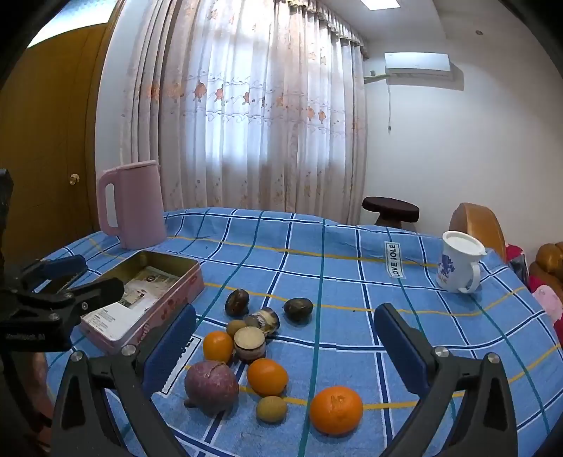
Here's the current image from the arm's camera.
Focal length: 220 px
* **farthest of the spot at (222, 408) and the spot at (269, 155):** spot at (269, 155)
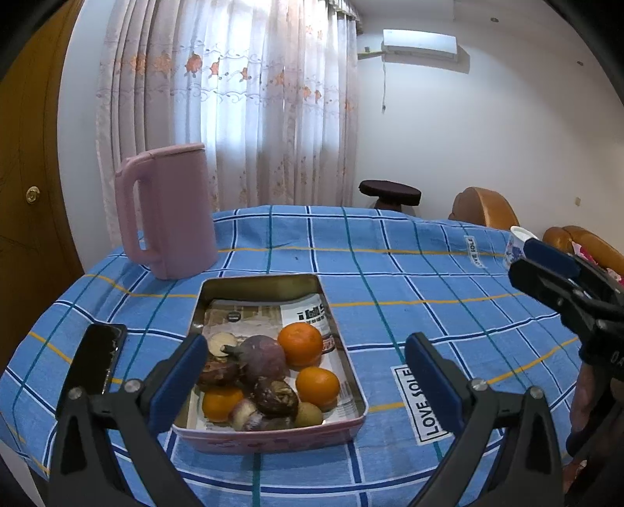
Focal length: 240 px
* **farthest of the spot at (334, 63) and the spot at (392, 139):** spot at (392, 139)
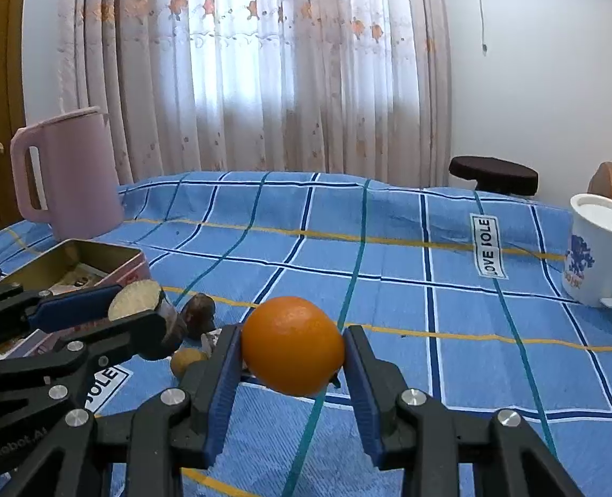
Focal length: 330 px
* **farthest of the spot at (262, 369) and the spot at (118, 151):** spot at (118, 151)
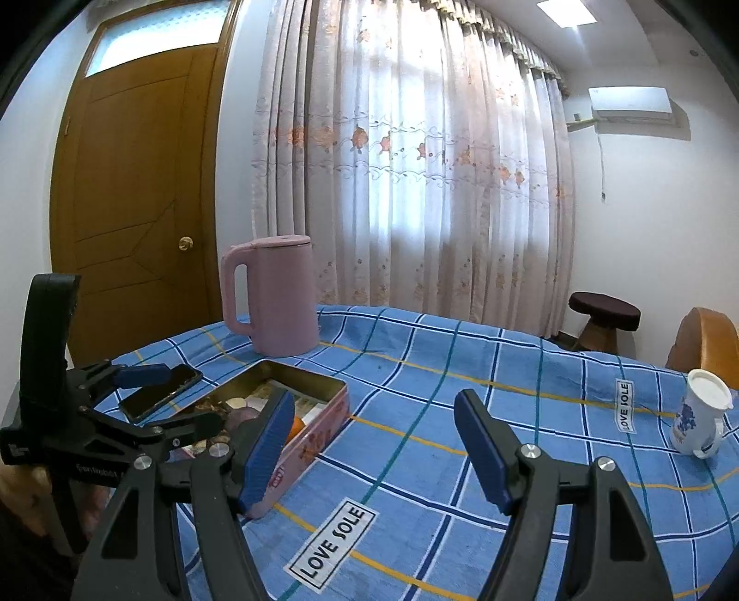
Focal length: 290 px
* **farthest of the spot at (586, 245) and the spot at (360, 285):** spot at (586, 245)
